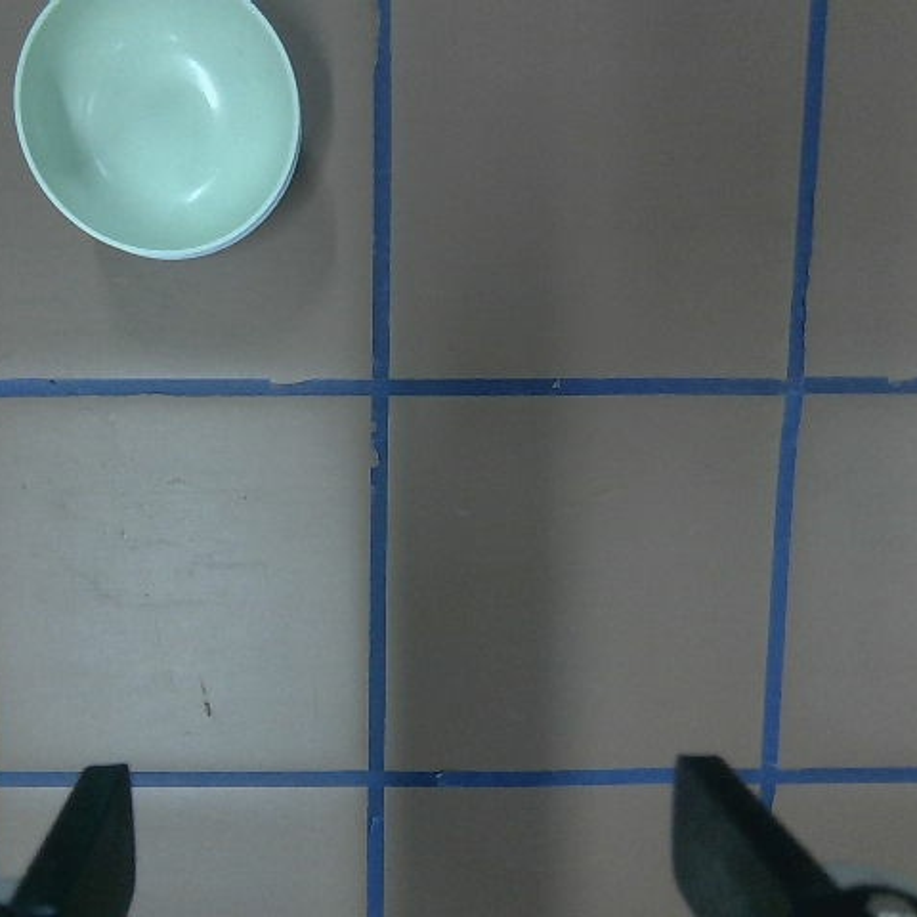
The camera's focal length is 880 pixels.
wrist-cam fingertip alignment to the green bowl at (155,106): 107 millimetres to the left; 217 millimetres up
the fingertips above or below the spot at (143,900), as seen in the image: above
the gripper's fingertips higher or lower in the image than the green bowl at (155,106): lower
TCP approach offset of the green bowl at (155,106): 349 millimetres
